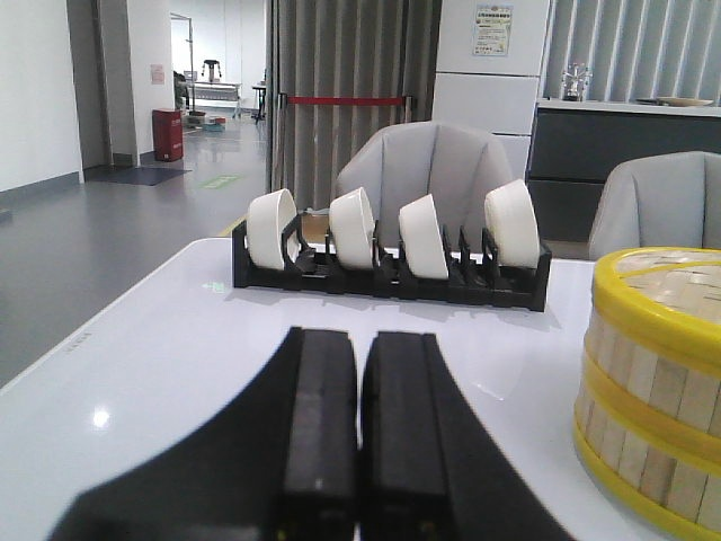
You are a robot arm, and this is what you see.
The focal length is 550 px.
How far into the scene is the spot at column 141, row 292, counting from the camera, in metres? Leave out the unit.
0.70
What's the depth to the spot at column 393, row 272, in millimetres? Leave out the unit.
741
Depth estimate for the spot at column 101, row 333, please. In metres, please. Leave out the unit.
0.59
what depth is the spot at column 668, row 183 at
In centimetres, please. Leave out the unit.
104
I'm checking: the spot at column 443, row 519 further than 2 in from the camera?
Yes.
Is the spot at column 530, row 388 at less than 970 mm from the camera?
Yes.
